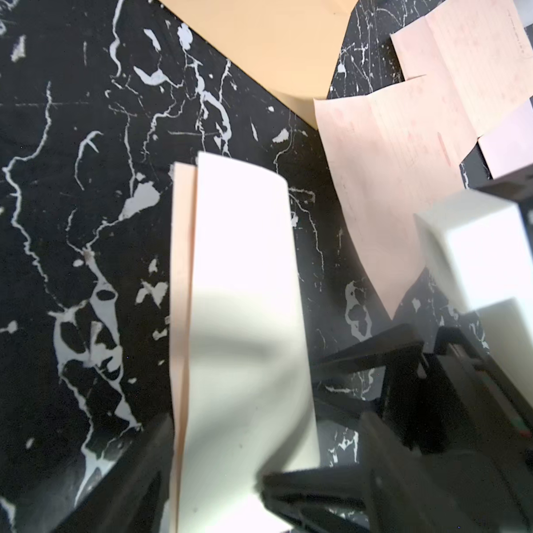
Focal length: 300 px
The end effector reaches the lined peach letter sheet at [399, 139] with its fingertips after moving 0.115 meters right, 0.059 meters up and 0.214 meters forward.
Along where the gripper points, the separation between its tips and the paper at [280, 39] is 0.184 meters.
Centering the tool tip on the paper at [280, 39] calls for a sideways translation of 0.010 meters right.
